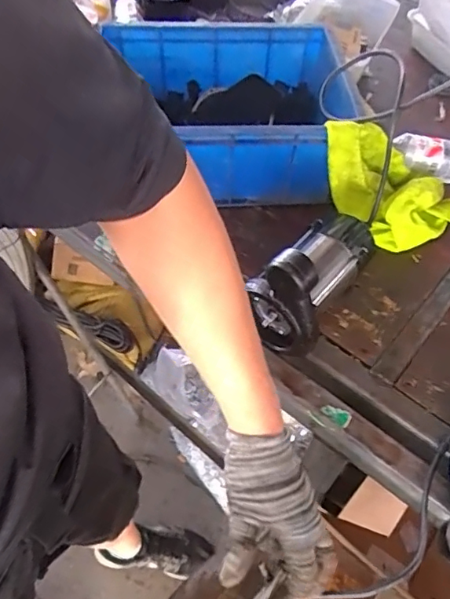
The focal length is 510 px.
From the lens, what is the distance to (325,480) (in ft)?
2.159

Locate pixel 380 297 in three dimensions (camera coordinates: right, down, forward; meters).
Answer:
(0.227, -0.001, 0.735)

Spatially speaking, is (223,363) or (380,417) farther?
(380,417)

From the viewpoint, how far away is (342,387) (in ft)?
2.152

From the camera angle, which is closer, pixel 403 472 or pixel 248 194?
pixel 403 472

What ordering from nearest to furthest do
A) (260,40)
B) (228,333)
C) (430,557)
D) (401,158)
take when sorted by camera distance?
(228,333), (401,158), (260,40), (430,557)

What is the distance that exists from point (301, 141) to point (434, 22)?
1.936ft

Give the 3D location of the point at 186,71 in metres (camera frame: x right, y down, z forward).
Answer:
(-0.067, -0.406, 0.948)

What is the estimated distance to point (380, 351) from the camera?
0.679 meters

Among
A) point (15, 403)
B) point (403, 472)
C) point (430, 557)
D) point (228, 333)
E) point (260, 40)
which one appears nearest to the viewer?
point (15, 403)

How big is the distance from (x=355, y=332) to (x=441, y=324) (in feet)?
0.429

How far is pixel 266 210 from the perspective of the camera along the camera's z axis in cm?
84.0

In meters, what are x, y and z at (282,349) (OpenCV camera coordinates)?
(0.078, 0.069, 0.679)

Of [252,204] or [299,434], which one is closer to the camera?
[299,434]

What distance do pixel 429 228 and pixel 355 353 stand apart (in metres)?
0.249

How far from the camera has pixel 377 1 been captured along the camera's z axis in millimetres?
1030

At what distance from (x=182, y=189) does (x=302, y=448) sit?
1.348 feet

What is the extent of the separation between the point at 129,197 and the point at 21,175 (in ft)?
0.275

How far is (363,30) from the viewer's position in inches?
41.48

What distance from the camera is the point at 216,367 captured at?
17.93 inches

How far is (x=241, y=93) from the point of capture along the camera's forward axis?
34.44 inches

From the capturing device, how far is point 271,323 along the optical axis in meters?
0.666

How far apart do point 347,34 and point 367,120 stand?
432 mm
